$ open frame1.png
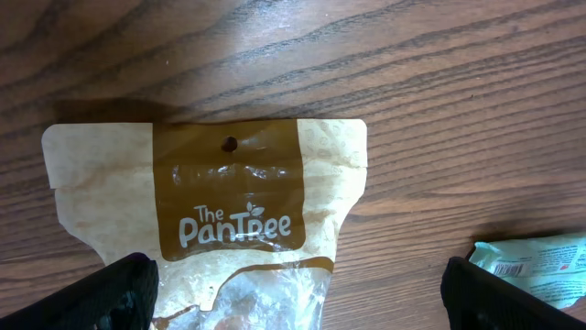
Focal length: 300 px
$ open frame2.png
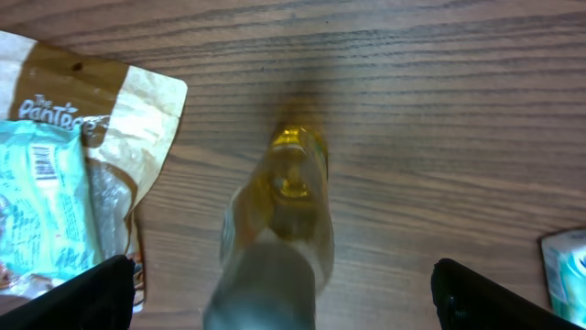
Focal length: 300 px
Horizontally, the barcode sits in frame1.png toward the right.
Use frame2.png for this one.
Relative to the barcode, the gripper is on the right.
